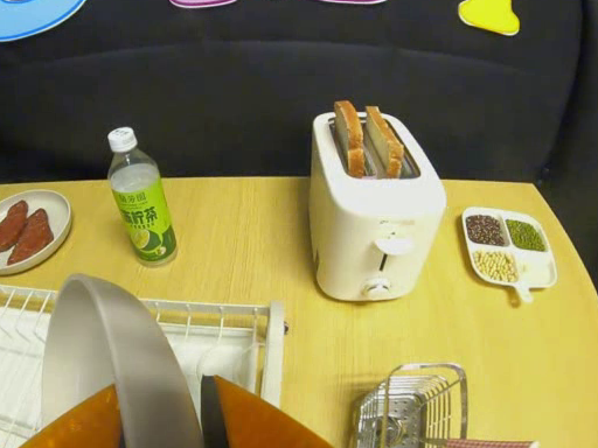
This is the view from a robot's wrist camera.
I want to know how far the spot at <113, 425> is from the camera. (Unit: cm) 9
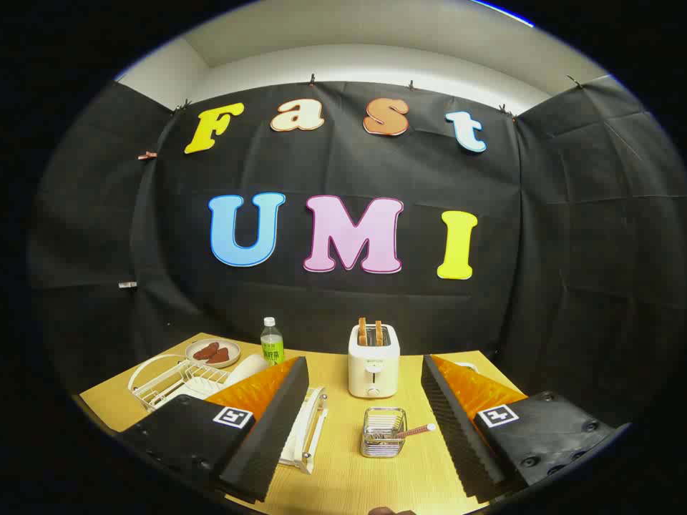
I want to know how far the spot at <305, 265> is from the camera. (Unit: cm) 82
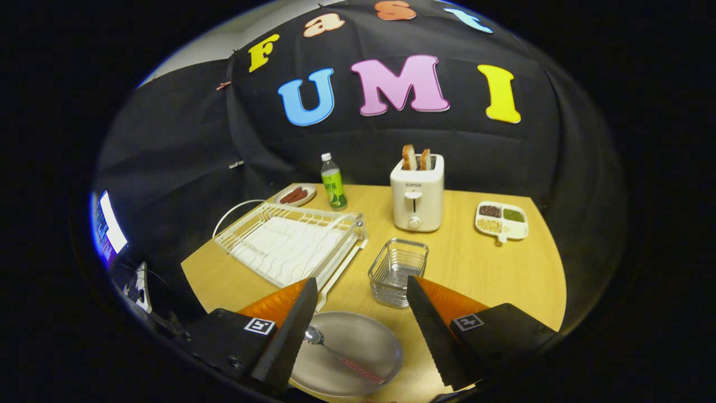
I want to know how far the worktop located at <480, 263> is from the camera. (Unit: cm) 31
